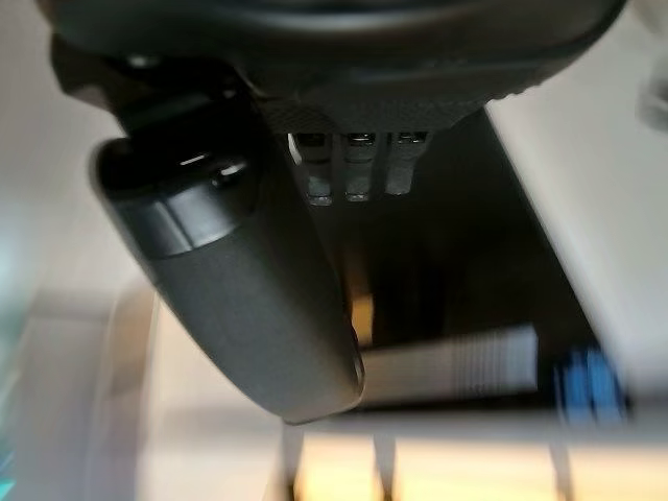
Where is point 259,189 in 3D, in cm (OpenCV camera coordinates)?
(-1.6, -1.5, 6.6)

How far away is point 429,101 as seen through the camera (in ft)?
0.175

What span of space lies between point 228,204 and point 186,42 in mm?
28

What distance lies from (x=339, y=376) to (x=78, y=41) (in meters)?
0.111

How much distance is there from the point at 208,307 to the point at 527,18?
79 mm

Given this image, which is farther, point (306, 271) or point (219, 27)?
point (306, 271)

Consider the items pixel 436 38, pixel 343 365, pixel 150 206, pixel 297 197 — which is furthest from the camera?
pixel 343 365

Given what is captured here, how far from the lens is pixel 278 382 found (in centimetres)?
10.4

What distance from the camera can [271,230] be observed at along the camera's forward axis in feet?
0.235

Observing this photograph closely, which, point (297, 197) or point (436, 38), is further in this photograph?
point (297, 197)

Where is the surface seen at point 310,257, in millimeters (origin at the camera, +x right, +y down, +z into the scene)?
(-7, -1, 88)

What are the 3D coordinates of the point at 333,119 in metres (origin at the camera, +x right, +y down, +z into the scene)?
(0.000, -0.029, 0.065)

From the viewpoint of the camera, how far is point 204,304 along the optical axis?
0.076 metres

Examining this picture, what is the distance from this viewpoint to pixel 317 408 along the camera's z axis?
125mm

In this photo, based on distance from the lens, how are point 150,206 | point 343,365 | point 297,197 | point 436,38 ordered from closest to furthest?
point 436,38
point 150,206
point 297,197
point 343,365

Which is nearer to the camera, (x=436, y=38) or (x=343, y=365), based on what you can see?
(x=436, y=38)

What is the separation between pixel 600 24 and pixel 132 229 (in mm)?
86

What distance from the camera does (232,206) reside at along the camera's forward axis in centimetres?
6.3

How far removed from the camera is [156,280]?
0.071 metres

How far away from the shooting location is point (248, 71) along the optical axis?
0.045 m

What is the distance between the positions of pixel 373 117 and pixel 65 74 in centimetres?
5.3

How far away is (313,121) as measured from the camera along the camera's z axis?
67 millimetres

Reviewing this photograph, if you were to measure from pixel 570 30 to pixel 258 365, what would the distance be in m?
0.098
